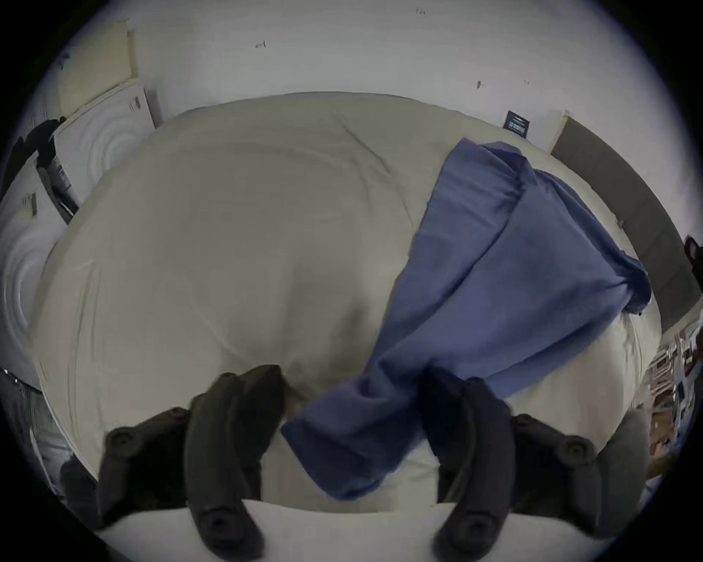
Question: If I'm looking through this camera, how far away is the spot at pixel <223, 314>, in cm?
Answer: 12.2cm

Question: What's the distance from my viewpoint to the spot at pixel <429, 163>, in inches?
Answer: 9.5in

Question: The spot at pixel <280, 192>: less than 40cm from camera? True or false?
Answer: true

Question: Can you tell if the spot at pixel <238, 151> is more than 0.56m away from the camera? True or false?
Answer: false

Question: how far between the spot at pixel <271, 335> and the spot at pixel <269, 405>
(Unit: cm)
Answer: 4.2cm

